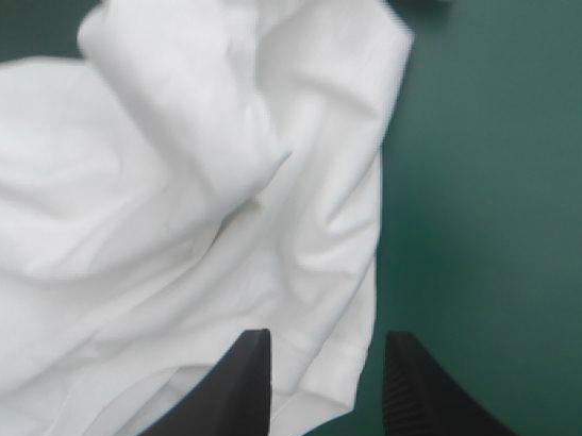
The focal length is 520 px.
- Left/right offset of the T-shirt at (172, 213) with respect to the end effector?
- left by 2.6 inches
- how far is the T-shirt at (172, 213) in front of gripper along the direction its pointing
- 4.4 inches
